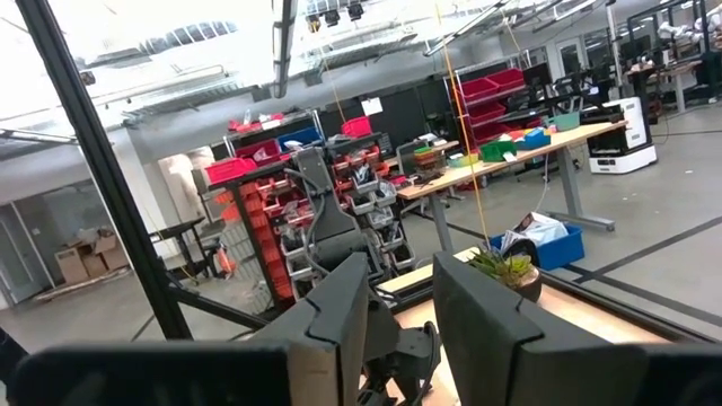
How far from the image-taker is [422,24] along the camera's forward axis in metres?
4.872

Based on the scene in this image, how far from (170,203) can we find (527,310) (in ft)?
17.575

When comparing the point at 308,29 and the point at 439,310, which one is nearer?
the point at 439,310

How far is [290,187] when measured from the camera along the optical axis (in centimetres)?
236.4

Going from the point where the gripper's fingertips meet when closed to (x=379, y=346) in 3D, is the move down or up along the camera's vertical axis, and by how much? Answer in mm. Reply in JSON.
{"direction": "down", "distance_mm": 133}

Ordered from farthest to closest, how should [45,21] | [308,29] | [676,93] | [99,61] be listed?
[676,93]
[308,29]
[99,61]
[45,21]

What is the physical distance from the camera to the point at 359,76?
4977mm

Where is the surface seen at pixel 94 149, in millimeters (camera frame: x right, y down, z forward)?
(-472, -98, 635)

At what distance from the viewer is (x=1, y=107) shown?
12.046 ft

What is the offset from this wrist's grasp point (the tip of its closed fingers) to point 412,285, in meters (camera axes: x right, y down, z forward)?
(0.110, 0.177, 0.772)

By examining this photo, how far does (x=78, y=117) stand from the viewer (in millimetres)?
622

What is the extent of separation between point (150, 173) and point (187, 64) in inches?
59.54

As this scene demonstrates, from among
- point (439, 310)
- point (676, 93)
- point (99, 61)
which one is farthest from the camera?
point (676, 93)

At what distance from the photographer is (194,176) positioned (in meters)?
4.810

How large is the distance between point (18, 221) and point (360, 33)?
5.068 m

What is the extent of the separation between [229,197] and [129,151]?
2.840 metres

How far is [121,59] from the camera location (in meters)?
3.537

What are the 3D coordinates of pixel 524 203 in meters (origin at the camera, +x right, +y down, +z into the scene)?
(1.651, -0.015, 3.721)

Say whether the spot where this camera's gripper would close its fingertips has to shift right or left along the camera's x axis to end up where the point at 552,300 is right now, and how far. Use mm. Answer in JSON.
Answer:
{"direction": "right", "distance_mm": 343}

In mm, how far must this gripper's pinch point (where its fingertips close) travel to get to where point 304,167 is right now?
474

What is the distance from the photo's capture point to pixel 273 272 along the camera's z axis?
8.791 ft

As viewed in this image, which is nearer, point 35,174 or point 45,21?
point 45,21

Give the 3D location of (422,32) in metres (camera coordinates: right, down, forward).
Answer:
(0.807, -2.325, 4.887)

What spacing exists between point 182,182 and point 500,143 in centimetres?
400.7

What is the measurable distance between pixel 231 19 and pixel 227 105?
1374 millimetres

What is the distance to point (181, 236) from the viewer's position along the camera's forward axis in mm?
4441
